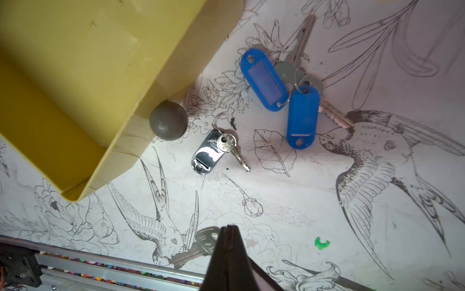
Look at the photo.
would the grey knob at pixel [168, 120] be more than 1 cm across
yes
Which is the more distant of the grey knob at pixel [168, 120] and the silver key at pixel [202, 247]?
the silver key
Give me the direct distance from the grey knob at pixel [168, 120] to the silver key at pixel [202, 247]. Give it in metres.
0.155 m
